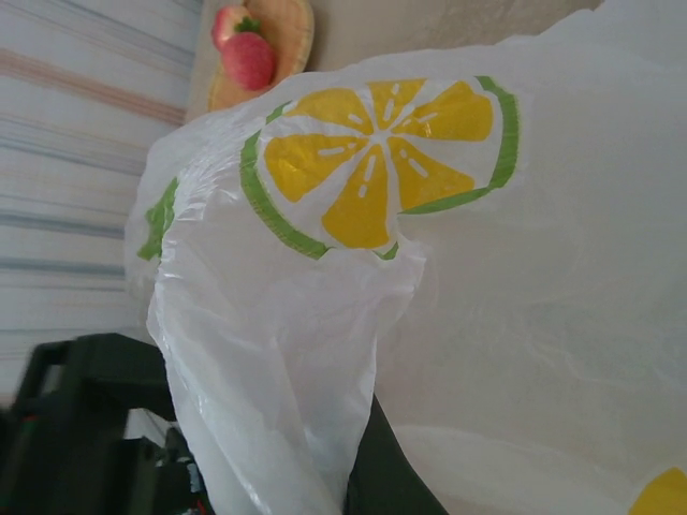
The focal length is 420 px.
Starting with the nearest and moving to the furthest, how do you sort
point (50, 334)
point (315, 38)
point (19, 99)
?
point (315, 38)
point (19, 99)
point (50, 334)

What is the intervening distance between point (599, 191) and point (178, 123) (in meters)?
0.733

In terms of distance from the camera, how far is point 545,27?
272mm

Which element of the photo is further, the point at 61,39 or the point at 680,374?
the point at 61,39

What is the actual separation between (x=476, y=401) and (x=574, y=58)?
0.706 ft

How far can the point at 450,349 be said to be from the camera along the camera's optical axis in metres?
0.273

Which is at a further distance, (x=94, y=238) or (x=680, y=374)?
(x=94, y=238)

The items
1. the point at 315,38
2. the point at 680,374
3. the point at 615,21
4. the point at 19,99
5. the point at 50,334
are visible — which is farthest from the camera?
the point at 50,334

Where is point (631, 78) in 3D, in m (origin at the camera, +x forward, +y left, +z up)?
(0.230, -0.160, 0.097)

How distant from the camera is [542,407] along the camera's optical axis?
0.248 metres

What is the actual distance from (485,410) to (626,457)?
73mm

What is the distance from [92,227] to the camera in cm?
71.7

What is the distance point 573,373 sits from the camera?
24.0 centimetres

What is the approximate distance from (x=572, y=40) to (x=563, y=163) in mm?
81

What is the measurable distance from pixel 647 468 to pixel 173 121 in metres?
0.806

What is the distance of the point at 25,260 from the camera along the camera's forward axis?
66.3 centimetres

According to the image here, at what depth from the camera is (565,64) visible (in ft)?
0.816

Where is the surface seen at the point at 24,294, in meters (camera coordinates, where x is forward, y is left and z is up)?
(0.670, 0.507, -0.063)

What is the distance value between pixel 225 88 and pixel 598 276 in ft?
1.692

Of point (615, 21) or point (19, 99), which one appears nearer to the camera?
point (615, 21)

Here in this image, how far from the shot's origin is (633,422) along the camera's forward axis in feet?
0.708

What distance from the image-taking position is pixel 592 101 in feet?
0.781

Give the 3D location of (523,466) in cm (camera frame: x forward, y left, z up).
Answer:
(23.5, -10.2, -11.9)
